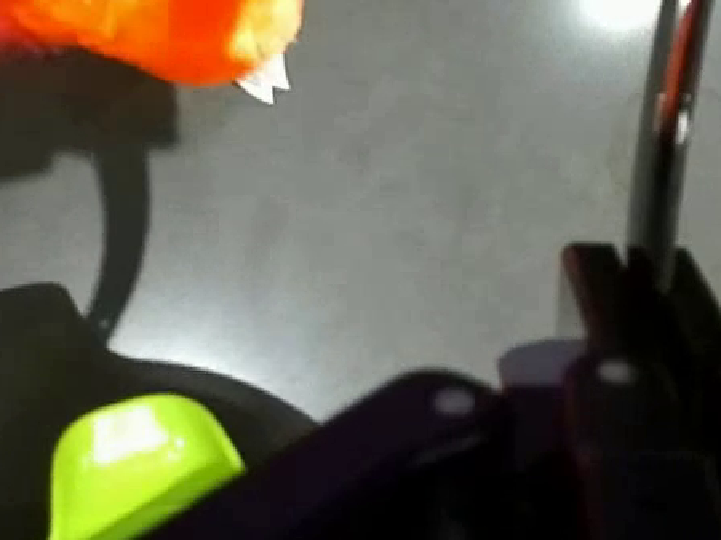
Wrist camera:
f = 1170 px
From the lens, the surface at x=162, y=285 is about 33 cm away.
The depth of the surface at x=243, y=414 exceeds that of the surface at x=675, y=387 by 21 cm.
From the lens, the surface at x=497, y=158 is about 36 cm away.
